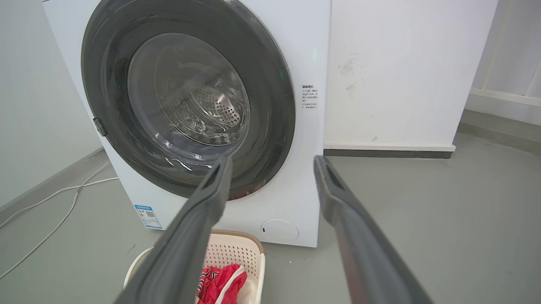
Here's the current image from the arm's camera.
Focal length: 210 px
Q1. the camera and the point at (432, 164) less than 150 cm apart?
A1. yes

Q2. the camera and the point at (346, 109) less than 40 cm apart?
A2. no

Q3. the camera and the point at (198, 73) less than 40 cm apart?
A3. no

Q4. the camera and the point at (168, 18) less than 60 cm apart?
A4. yes

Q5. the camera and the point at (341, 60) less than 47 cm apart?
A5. no

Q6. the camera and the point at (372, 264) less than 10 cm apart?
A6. yes

